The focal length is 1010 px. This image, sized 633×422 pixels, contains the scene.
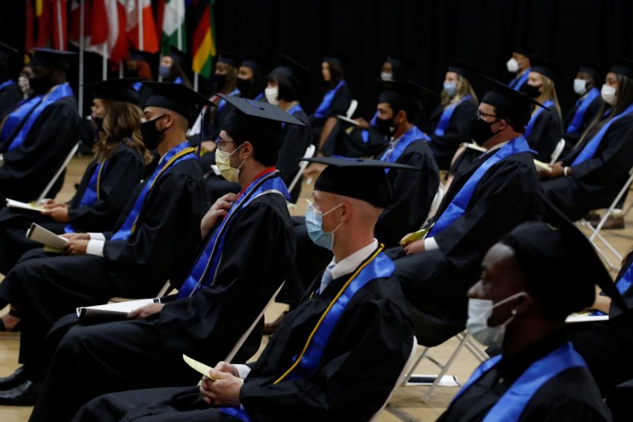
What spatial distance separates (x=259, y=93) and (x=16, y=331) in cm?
650

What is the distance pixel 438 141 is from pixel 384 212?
16.0 feet

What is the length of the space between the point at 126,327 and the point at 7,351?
2.25 m

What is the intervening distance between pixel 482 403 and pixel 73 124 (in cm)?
579

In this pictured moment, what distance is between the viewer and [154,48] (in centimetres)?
1422

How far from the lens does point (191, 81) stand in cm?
1531

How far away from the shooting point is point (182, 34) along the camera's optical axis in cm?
1436

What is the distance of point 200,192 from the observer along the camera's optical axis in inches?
196

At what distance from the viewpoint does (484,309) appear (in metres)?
2.39

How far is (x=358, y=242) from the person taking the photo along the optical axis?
10.5 feet

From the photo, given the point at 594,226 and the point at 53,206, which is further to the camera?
the point at 594,226

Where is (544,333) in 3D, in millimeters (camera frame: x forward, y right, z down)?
(2356, 535, 287)

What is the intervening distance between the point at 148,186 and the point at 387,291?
2.38 m

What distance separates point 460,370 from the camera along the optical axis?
6.00 metres

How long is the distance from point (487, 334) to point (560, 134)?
839 cm

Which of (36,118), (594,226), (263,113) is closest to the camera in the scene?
(263,113)

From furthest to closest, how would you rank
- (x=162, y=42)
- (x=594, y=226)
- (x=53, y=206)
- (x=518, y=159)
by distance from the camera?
(x=162, y=42)
(x=594, y=226)
(x=53, y=206)
(x=518, y=159)

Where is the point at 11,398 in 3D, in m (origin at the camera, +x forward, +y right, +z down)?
(5.09, -1.54, 0.95)

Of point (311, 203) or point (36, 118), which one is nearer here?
point (311, 203)

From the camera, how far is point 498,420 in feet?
7.47

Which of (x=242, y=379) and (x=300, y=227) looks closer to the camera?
(x=242, y=379)

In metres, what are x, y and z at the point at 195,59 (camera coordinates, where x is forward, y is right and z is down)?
(14.69, -1.76, -2.22)

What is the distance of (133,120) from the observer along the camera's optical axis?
6117 millimetres
